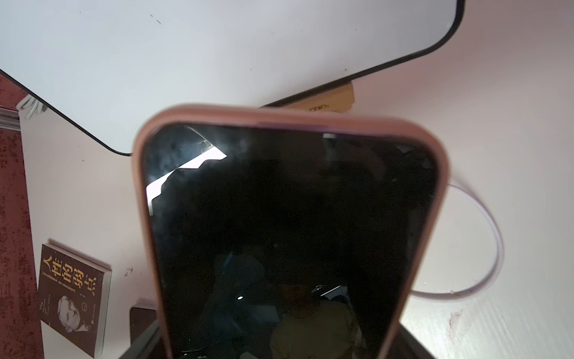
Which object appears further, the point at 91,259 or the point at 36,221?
the point at 36,221

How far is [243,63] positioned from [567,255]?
32.3cm

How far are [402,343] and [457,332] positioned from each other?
237mm

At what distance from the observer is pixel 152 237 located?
0.063 metres

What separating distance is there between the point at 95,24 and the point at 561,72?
0.406 meters

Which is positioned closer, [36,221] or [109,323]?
[109,323]

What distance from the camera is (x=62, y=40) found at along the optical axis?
0.227m

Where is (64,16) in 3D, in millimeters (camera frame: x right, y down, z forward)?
(-188, -128, 210)

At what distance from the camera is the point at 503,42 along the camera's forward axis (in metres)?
0.259

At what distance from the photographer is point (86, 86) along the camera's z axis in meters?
0.267

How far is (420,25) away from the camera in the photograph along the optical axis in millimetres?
215

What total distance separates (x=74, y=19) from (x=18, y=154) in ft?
2.165

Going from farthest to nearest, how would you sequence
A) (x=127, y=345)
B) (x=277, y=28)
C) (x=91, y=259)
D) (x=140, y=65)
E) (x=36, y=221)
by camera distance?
(x=36, y=221)
(x=91, y=259)
(x=127, y=345)
(x=140, y=65)
(x=277, y=28)

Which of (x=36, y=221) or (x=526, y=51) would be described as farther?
(x=36, y=221)

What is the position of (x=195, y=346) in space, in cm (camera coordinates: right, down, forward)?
(-2.9, 4.9, 7.7)

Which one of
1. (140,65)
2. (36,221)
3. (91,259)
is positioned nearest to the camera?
(140,65)

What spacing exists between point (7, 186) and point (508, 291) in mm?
946

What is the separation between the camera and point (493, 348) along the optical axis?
246 mm

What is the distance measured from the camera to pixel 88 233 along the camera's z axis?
1.550ft

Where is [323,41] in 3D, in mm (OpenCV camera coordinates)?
(30, -109, 226)

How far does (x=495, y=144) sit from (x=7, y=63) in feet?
1.592

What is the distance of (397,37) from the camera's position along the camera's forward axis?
223mm

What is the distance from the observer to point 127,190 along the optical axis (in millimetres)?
437
